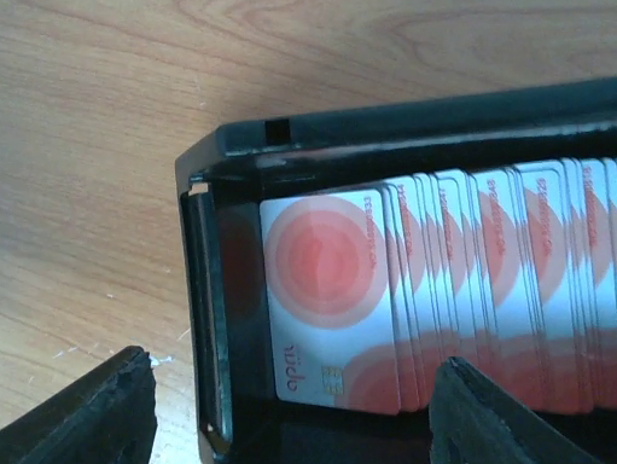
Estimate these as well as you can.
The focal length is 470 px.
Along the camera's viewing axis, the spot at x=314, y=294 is 19.0 centimetres out.
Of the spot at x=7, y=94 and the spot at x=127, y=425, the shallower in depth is the spot at x=127, y=425.
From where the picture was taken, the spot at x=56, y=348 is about 23.6 centimetres away.
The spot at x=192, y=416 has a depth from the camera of 22.2 centimetres.
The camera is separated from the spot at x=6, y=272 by 23.9 centimetres.
